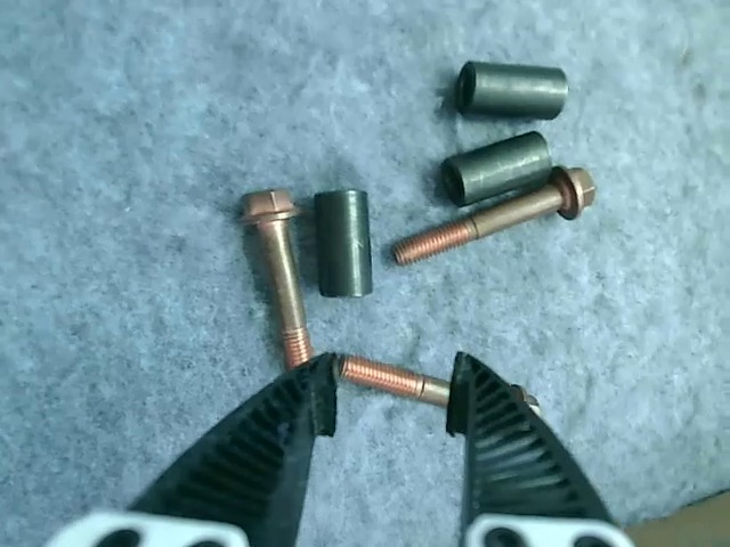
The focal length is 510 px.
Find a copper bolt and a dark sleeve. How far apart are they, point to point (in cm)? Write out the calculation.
Copper bolt: at (382, 377), depth ~ 18.0 cm
Dark sleeve: at (343, 242), depth ~ 16.4 cm
Offset across the image ~ 4.8 cm
Depth offset = 18.0 - 16.4 = 1.6 cm
Total distance = sqrt(offset across the image**2 + depth offset**2) = sqrt(4.8**2 + 1.6**2) = 5.1 cm
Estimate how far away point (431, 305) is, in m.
0.188
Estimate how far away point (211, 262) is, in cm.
16.9
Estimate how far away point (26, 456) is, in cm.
16.1
